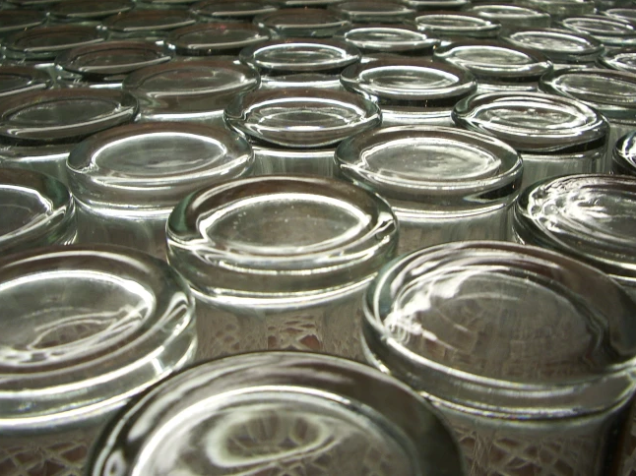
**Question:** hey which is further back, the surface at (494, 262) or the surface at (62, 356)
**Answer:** The surface at (494, 262).

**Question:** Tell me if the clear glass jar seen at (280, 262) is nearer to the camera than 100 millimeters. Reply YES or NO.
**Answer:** NO.

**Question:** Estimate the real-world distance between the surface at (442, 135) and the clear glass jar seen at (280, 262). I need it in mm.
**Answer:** Approximately 116 millimeters.

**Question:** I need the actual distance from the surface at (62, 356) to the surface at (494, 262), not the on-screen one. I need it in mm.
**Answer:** Approximately 115 millimeters.

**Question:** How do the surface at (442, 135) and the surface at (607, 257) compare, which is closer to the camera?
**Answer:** The surface at (607, 257).

